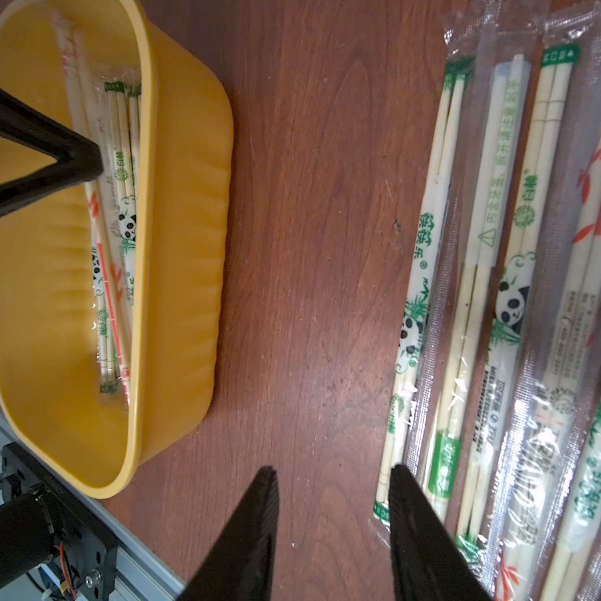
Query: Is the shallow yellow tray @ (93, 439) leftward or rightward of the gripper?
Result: left
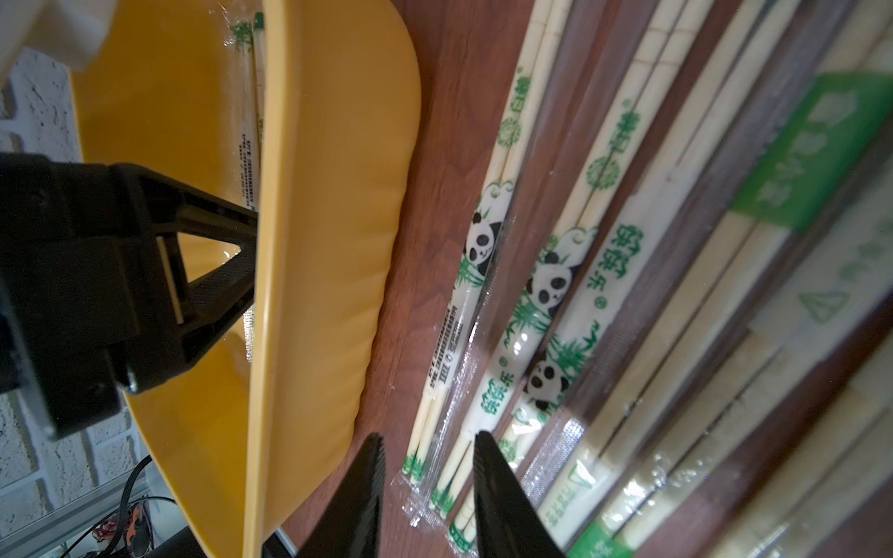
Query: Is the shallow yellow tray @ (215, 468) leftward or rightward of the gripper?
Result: left
